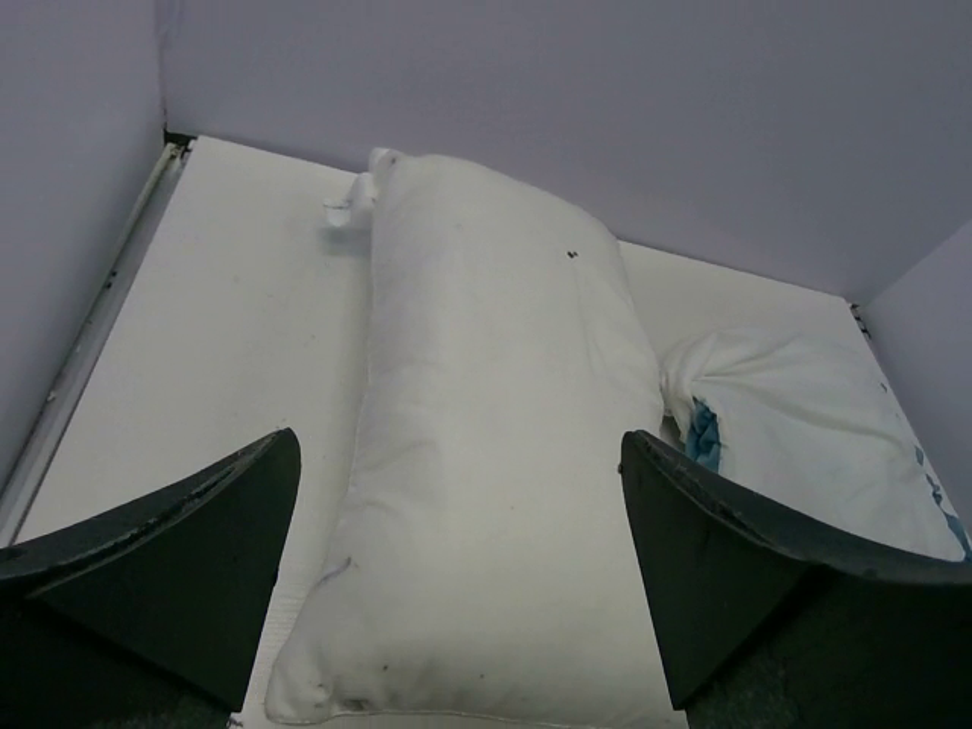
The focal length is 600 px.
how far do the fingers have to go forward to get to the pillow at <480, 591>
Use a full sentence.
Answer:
The gripper's remaining advance to be level with the pillow at <480, 591> is 1.9 in.
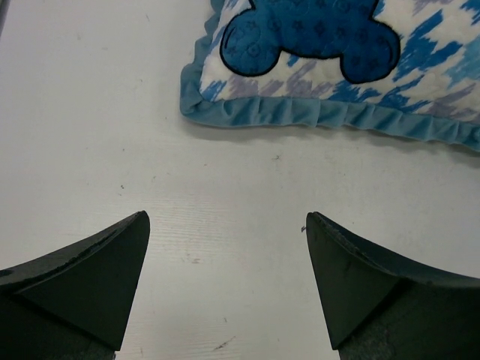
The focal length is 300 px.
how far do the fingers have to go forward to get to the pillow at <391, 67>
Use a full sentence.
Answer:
The gripper's remaining advance to be level with the pillow is 10.8 in.
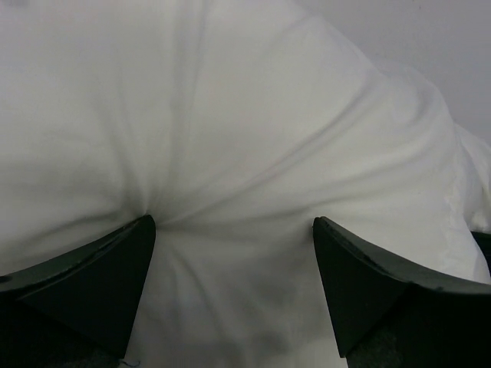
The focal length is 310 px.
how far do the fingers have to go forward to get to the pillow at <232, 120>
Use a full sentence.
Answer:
The gripper's remaining advance to be level with the pillow is 1.6 in.
